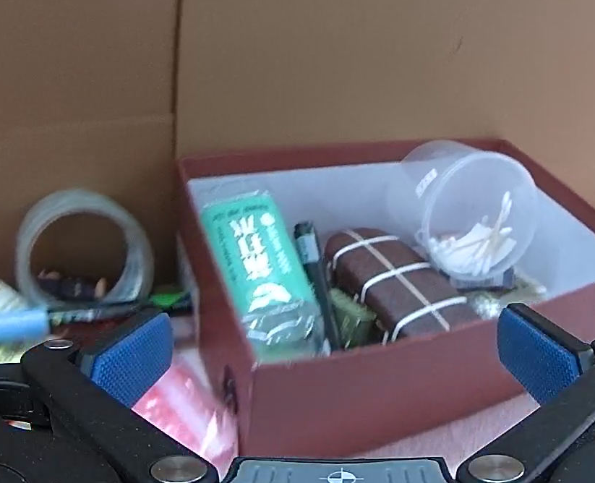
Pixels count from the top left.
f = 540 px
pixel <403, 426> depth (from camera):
11.9 in
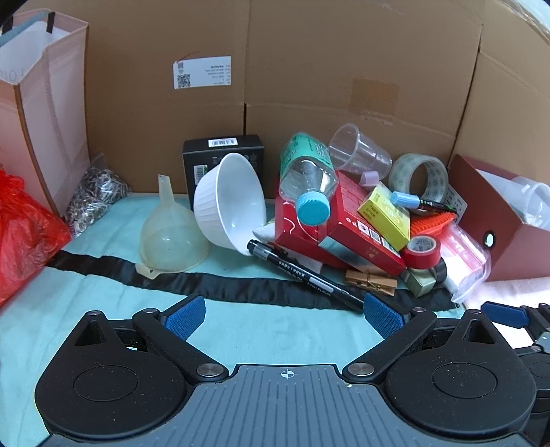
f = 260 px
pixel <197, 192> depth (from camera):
10.2 in
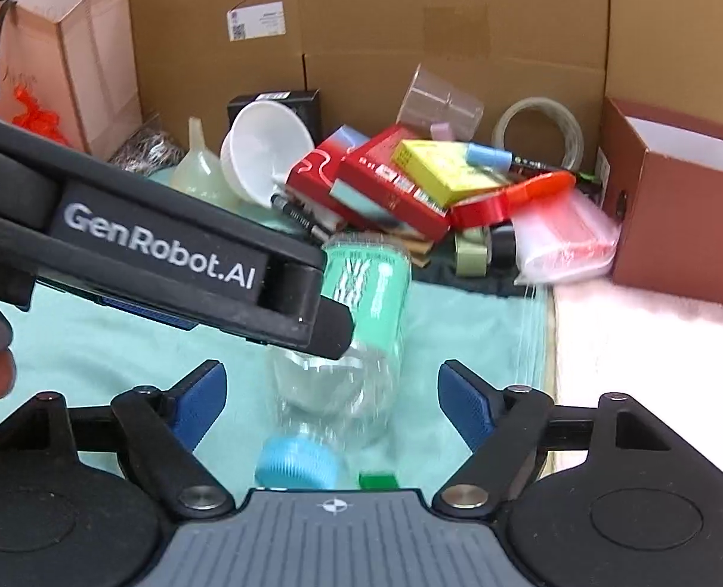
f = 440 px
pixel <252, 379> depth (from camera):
9.6 in
